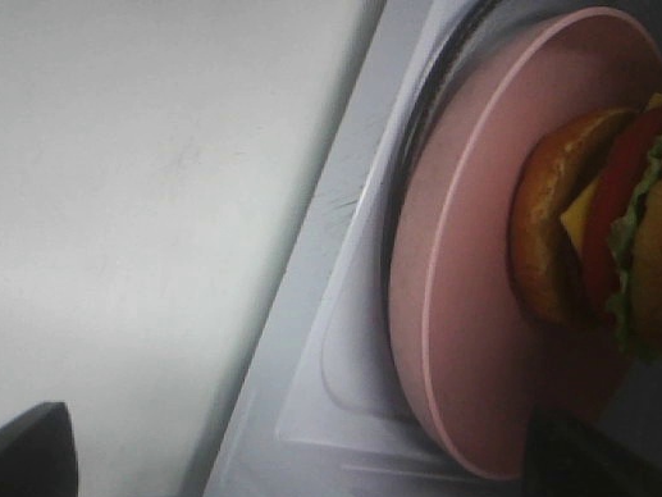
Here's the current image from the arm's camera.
Left/right offset of the pink plate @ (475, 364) with respect to the end effector, in meters?
Answer: 0.084 m to the right.
Across and up/down, how far is the burger from where the TCP is pointing, in meters?
Answer: 0.124 m to the right; 0.004 m up.
Guess how far the pink plate is from the lens. Measure in meters.
Answer: About 0.297 m.
